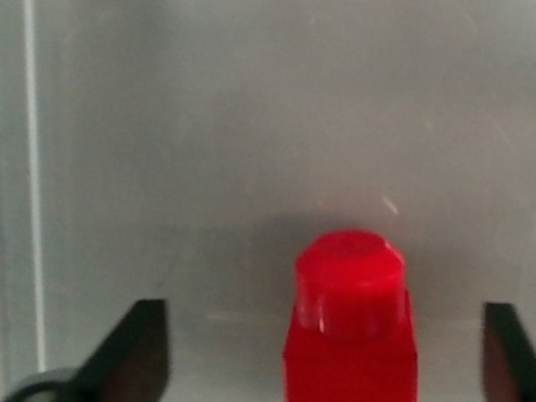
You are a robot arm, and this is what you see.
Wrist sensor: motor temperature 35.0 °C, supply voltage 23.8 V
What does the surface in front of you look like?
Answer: A smooth, dull grey surface
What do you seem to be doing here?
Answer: I seem to be lining up my gripper to grasp a red object.
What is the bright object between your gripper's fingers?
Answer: It's a red, block-like object with a rounded cylindrical part on its end.
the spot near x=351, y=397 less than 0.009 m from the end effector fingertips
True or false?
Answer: false
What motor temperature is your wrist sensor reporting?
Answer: 35.0 °C
